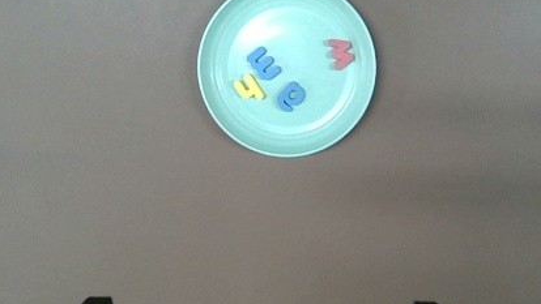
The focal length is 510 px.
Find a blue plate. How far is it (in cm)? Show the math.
Position in the image: (286, 54)
Edge pixels: (197, 67), (375, 67)
Span in the image = 375 − 197 = 178 px
Real span ≈ 19.9 cm
Depth = focal length × real span / span in the image = 510 × 19.9 / 178 = 57.0 cm
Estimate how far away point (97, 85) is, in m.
0.601
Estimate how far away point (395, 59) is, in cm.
58.3
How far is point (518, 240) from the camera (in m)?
0.618
